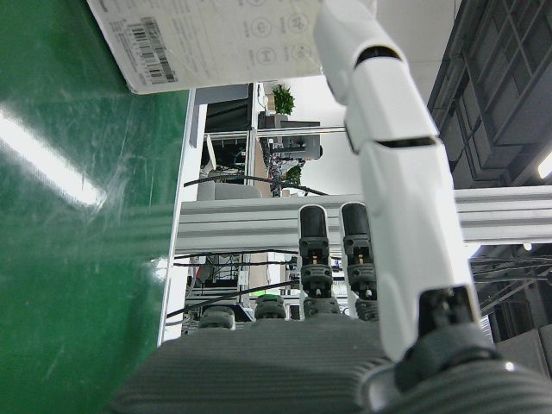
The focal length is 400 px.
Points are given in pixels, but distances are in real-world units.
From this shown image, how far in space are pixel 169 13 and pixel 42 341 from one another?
17.3 cm

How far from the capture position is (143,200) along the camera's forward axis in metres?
0.275

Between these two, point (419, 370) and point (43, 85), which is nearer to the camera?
point (419, 370)

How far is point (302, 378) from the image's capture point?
0.074 m

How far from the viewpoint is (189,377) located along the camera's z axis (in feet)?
0.251

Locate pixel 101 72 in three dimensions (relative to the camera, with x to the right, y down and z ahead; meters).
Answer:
(-0.100, -0.078, 0.226)

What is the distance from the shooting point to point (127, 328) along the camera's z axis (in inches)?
9.54

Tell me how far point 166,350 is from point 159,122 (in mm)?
258

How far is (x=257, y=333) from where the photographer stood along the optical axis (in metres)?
0.091

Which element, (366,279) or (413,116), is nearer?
(413,116)

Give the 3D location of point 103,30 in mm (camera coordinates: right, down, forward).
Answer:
(-97, -100, 223)

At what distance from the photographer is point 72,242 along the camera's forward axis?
0.191 metres

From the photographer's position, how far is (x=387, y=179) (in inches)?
2.97

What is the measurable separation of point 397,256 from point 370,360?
0.022 m

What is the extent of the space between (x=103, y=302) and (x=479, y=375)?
20.1cm

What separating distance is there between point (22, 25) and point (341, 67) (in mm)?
147

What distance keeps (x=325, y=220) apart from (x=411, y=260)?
0.517ft

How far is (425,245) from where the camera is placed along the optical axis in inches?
2.74

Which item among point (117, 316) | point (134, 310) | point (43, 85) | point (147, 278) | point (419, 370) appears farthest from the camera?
point (147, 278)

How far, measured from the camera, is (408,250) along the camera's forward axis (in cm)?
7.0

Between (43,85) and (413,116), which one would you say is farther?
(43,85)

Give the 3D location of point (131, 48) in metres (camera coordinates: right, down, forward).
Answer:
(-0.085, -0.094, 0.233)

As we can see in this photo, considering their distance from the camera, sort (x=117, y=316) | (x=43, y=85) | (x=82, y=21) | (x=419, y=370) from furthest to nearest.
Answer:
(x=117, y=316)
(x=82, y=21)
(x=43, y=85)
(x=419, y=370)
